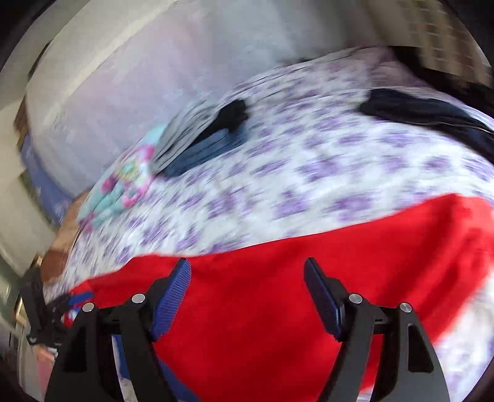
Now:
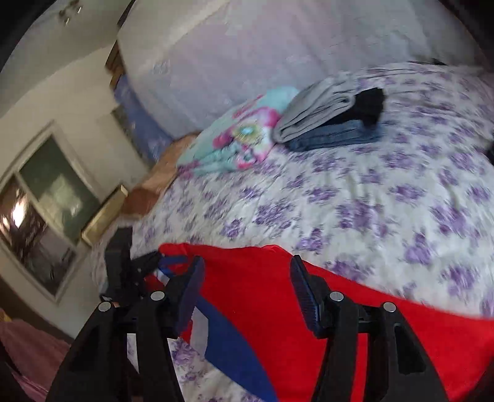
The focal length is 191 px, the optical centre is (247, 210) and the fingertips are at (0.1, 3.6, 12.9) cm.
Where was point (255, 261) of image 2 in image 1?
[134, 270]
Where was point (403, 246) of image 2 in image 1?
[271, 207]
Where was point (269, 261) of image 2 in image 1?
[146, 266]
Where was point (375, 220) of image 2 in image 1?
[243, 199]
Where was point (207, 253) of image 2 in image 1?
[103, 281]
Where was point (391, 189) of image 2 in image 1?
[253, 171]
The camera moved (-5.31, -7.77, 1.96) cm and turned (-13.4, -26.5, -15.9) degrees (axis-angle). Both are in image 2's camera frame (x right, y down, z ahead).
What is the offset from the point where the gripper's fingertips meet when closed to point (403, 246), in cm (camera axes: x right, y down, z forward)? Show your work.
Same point in image 1: (271, 207)
Lens distortion: too large to triangulate
Depth by eye ~ 17.6 cm
Right of the camera ~ 19.5 cm
Down from the camera ~ 4.5 cm
Offset = (right, down, depth) - fingertips = (19.5, 4.5, 17.6) - (0.1, 3.6, 12.9) = (19.4, 0.9, 4.7) cm
Would closing now pinch that exact spot? no
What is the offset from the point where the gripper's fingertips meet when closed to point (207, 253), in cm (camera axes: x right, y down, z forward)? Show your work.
Same point in image 1: (103, 281)
Lens distortion: too large to triangulate
Depth by eye ~ 33.4 cm
Right of the camera ~ -7.3 cm
Down from the camera ~ 7.7 cm
Offset = (right, down, depth) - fingertips = (-7.3, 7.7, 33.4) - (0.1, 3.6, 12.9) = (-7.4, 4.1, 20.5) cm
Would closing now pinch that exact spot? no
